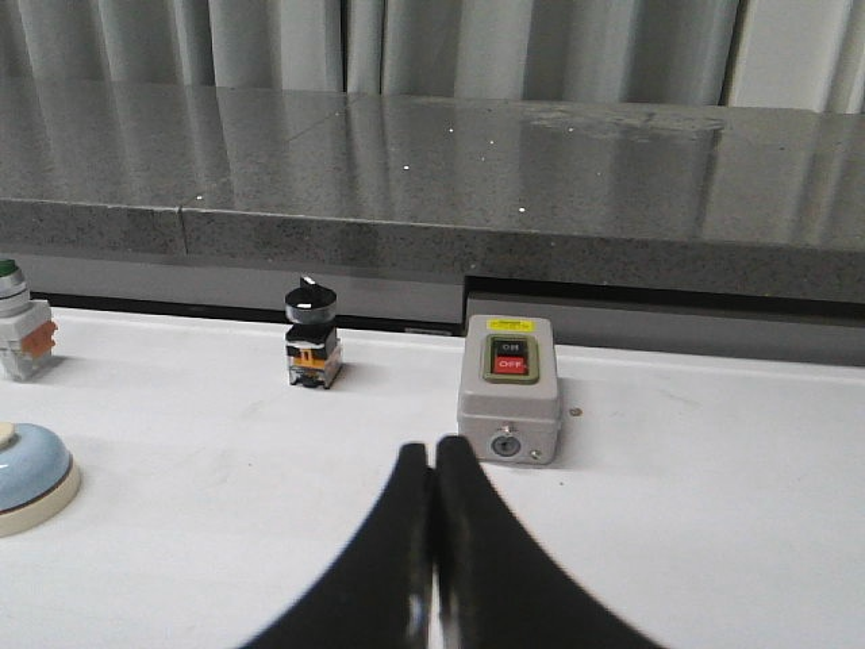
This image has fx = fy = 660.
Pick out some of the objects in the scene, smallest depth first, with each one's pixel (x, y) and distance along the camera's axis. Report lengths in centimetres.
- blue and beige disc: [39, 476]; 34.7 cm
- gray box with button: [510, 400]; 37.6 cm

